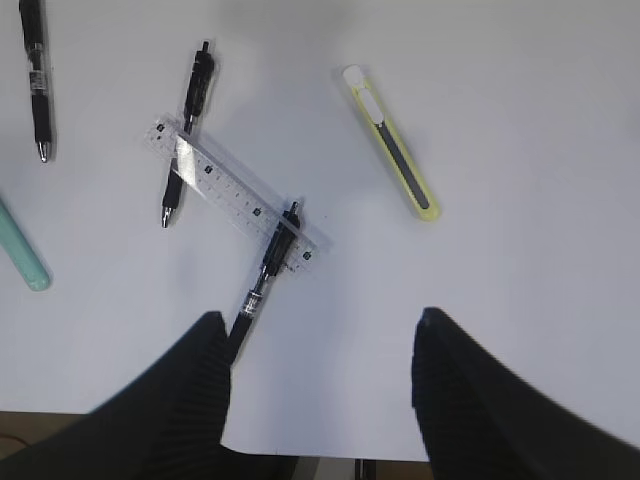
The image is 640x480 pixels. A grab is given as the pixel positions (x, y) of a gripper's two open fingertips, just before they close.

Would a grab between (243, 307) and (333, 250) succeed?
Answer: No

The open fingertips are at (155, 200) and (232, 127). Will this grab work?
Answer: No

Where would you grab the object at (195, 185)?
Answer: [[209, 214], [251, 174]]

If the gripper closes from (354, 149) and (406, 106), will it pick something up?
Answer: Yes

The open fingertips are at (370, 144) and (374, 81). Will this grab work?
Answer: No

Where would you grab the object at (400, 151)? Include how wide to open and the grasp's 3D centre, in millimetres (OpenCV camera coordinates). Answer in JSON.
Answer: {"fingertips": [[369, 156], [413, 132]], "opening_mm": 37, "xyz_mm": [51, -57, 364]}

